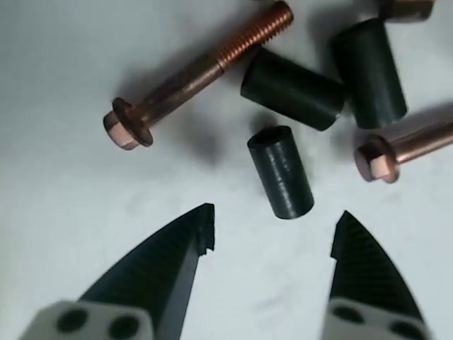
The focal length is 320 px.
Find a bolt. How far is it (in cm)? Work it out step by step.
Location: (192, 74)
Opposite edges: (109, 135), (274, 35)
Size in the image = sqrt((274 - 109)^2 + (135 - 35)^2) = 193 px
Physical size ≈ 6.7 cm
Depth = focal length * physical size / size in the image = 320 * 6.7 / 193 = 11.1 cm
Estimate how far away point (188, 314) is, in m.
0.167
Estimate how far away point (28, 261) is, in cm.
15.0
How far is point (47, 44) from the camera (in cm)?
11.3
